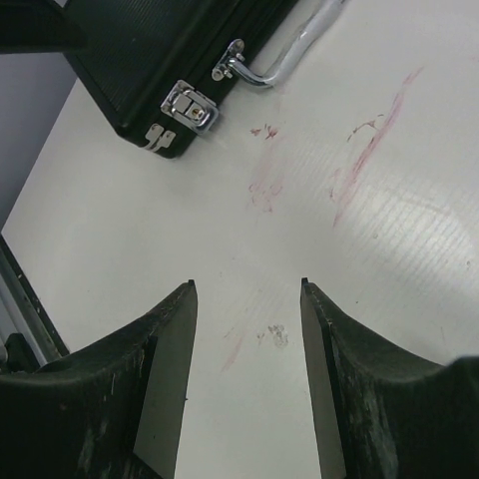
For this image, determine the depth of the silver handle.
1) 126 mm
2) 192 mm
3) 292 mm
3
To pick up the silver latch at (x=185, y=104), how wide is it across?
1) 60 mm
2) 28 mm
2
Now find how far the silver latch at (x=185, y=104) is from the silver handle at (x=232, y=65).
1) 80 mm
2) 46 mm
2
Can you tell how far the silver latch at (x=185, y=104) is from the camera?
1) 197 mm
2) 130 mm
3) 298 mm
3
